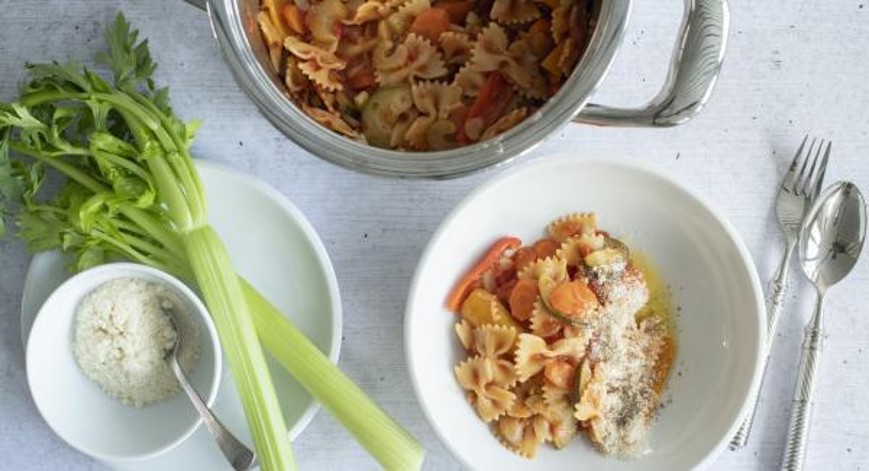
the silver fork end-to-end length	19.6 cm
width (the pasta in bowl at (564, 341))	13.5 cm
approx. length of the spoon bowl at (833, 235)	6.8 cm
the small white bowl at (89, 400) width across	11.6 cm
